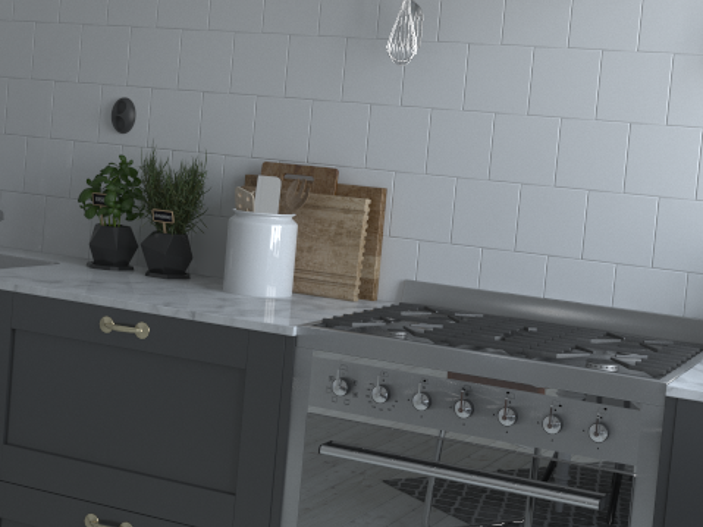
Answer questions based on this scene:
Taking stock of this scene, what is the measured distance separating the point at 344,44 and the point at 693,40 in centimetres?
88

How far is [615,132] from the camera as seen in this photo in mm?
3078

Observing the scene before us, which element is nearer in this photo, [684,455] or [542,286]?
[684,455]

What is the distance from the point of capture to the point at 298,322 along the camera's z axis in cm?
283

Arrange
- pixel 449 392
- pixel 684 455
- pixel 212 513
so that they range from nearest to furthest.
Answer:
pixel 684 455 → pixel 449 392 → pixel 212 513

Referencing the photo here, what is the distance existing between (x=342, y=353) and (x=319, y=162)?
812 mm

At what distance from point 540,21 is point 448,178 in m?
0.45

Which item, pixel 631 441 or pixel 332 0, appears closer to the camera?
pixel 631 441

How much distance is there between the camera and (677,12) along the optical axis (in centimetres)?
301

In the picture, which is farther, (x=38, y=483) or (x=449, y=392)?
(x=38, y=483)

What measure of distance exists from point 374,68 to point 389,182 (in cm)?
30

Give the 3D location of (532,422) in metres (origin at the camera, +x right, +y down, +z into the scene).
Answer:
(0.35, 0.31, 2.57)

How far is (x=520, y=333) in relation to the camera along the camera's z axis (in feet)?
10.4

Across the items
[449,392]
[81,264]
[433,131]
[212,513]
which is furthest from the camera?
[81,264]

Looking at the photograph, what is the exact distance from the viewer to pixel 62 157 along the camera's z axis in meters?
3.74

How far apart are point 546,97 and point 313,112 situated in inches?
24.7

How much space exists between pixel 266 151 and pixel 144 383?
81cm

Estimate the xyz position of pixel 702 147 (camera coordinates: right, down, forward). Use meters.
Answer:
(0.81, -0.27, 3.00)

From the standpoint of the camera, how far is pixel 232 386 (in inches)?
112

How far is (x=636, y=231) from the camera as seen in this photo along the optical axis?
10.1ft

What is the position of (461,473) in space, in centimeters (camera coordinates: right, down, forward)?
(22, 41, 260)

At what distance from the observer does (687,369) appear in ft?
8.69

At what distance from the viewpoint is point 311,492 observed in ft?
9.08
